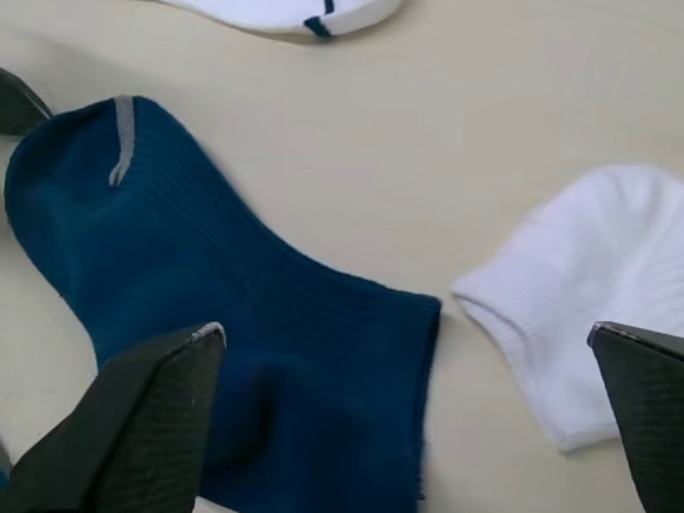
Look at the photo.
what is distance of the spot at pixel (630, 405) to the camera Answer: 87 millimetres
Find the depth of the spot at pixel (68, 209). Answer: 214 millimetres
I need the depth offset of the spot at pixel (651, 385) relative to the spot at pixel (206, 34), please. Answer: -204 millimetres
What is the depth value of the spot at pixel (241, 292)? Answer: 178 millimetres
